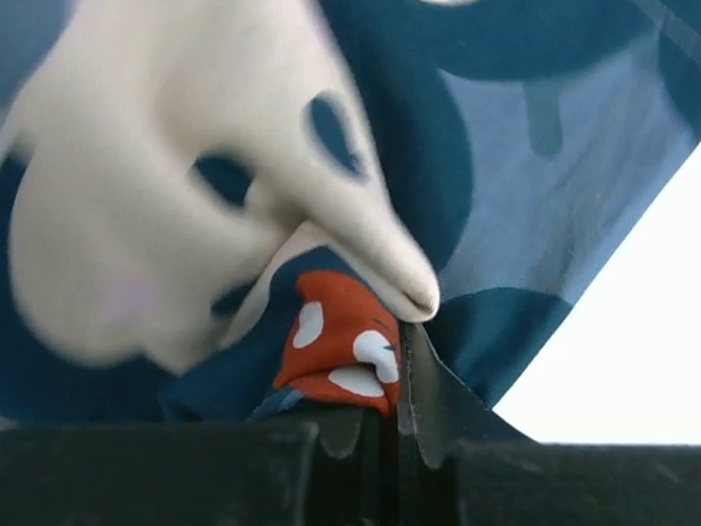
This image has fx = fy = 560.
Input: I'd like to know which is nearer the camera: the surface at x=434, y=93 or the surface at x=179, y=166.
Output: surface at x=179, y=166
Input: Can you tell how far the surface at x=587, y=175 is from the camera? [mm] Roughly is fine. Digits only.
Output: 169
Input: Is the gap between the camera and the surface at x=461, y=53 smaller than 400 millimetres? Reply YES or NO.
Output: YES
